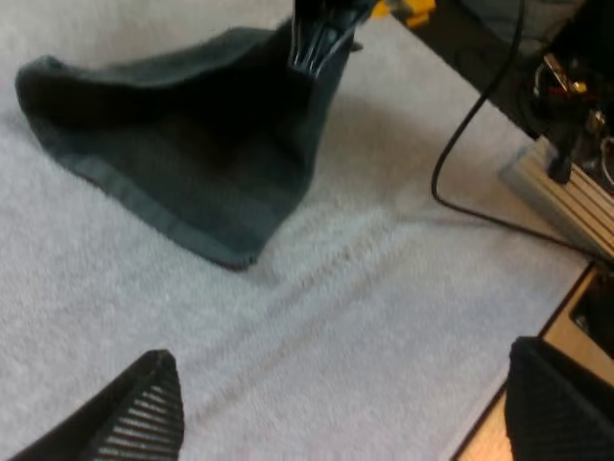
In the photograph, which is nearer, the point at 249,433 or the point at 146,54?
the point at 249,433

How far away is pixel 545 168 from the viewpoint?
0.612m

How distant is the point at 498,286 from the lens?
0.528 m

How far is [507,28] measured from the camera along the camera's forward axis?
3.987 ft

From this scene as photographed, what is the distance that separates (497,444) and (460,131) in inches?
12.72

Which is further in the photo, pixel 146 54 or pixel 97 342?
pixel 146 54

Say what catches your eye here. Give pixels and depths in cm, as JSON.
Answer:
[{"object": "aluminium rail", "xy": [566, 197], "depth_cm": 60.1}, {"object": "towel", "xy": [193, 144], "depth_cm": 48.8}]

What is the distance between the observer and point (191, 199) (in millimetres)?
457

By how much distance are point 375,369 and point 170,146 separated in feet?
0.792

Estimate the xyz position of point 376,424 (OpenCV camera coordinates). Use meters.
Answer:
(0.041, 0.129, 0.416)

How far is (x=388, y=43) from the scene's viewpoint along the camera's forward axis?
26.21 inches

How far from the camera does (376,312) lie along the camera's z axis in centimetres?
46.6

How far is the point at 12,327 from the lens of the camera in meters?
0.363

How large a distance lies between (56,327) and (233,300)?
0.386ft

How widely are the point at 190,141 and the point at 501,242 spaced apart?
30.2 cm

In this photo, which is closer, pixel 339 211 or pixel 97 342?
pixel 97 342

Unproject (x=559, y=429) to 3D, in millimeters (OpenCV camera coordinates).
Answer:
(34, 27, 83)

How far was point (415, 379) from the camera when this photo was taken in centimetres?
44.7
